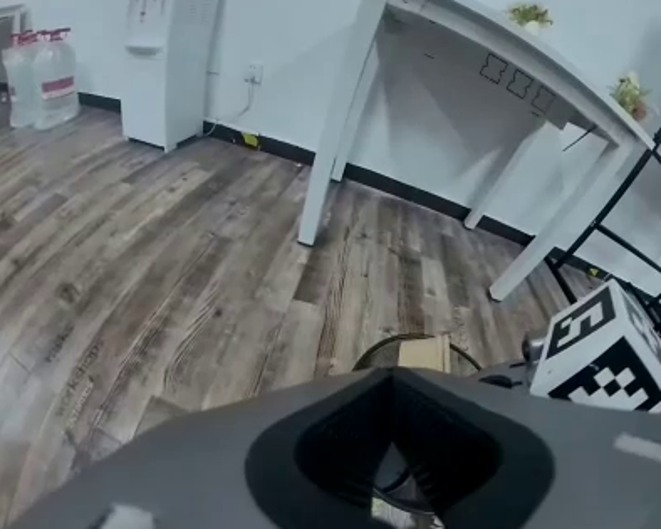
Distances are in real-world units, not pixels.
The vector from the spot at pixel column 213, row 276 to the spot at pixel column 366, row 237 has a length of 21.1 in.
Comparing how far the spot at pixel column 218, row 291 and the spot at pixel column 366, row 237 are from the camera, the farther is the spot at pixel column 366, row 237.
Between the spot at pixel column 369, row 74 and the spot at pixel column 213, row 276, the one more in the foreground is the spot at pixel column 213, row 276.
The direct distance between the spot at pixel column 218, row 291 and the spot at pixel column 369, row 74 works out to 36.9 in.
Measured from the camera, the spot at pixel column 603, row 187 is 17.6 in away.
